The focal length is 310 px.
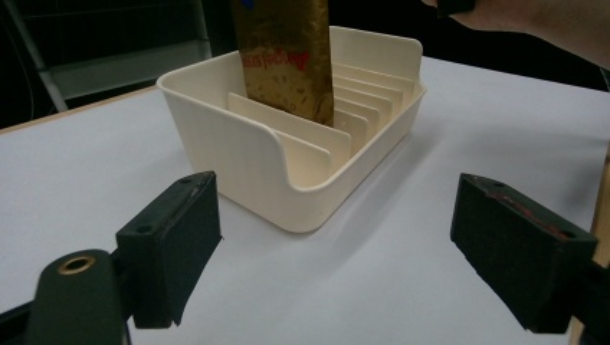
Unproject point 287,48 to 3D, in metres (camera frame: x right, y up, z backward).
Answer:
(-0.014, 0.094, -0.236)

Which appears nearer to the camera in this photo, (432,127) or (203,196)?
(203,196)

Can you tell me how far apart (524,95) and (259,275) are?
45.5cm

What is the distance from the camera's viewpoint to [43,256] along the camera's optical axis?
0.701ft

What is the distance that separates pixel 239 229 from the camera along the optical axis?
0.23 meters

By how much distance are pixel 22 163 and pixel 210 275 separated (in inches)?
9.60

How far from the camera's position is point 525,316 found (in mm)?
71

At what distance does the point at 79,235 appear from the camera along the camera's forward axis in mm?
229

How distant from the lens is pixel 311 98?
245mm

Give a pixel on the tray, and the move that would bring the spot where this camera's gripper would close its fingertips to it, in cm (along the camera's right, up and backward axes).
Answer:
(238, 135), offset (-5.1, 3.0, -7.9)

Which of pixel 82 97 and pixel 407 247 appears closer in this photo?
pixel 407 247

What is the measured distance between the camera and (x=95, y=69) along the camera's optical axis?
4.721 ft

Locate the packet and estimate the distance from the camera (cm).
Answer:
(288, 55), 23.8 cm

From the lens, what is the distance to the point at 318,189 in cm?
19.7

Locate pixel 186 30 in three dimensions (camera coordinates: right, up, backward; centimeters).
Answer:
(-64.0, 76.5, -167.1)

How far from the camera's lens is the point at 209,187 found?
0.09 meters

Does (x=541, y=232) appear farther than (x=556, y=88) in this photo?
No

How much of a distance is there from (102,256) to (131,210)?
0.700 feet

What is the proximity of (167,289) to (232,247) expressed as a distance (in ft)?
0.52
